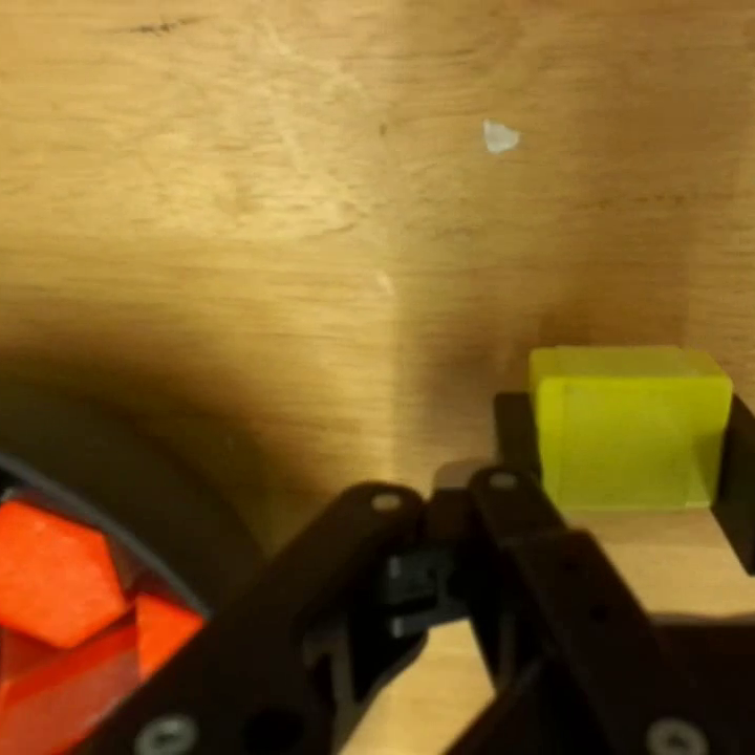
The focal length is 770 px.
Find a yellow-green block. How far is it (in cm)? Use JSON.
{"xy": [634, 450], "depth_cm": 15.1}
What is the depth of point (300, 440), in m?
0.191
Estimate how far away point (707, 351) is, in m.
0.181
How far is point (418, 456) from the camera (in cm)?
19.2
